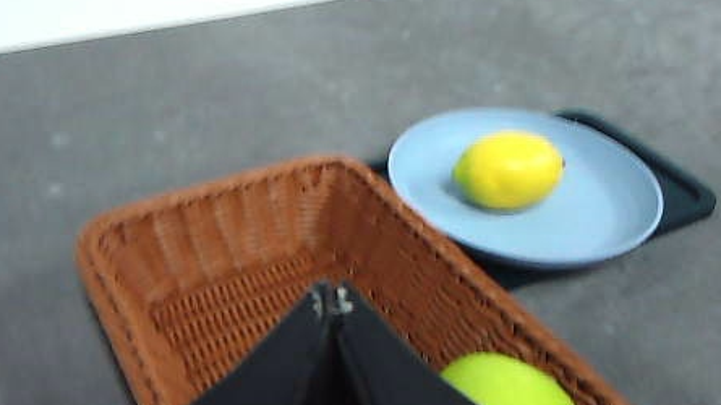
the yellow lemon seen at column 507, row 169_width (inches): 3
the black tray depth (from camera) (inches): 23
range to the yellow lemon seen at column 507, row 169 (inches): 21
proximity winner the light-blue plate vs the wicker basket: wicker basket
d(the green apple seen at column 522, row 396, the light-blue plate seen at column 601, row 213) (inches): 11
